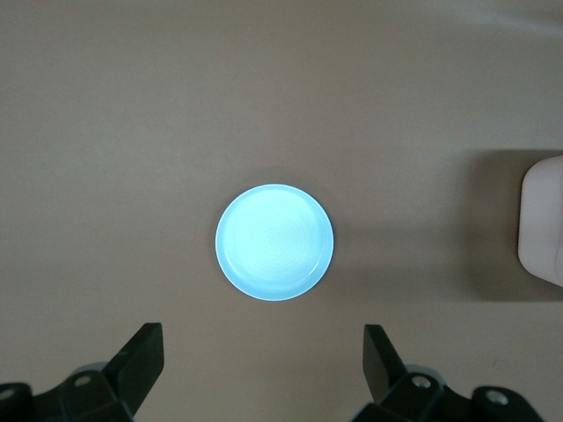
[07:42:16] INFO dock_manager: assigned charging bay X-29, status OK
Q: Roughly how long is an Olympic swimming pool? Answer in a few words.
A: About 50 metres
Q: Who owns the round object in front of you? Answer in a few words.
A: I can't tell from the photo.
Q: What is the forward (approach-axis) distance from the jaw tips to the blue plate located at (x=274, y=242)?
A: That'd be 38.6 centimetres.
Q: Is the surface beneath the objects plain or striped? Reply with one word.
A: Plain
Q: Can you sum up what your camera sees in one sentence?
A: A round, light blue, plate-like object lies on a plain greyish-beige surface, with part of a white rounded object at the right edge and two black gripper fingers at the bottom.
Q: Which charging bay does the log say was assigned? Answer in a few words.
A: Bay X-29
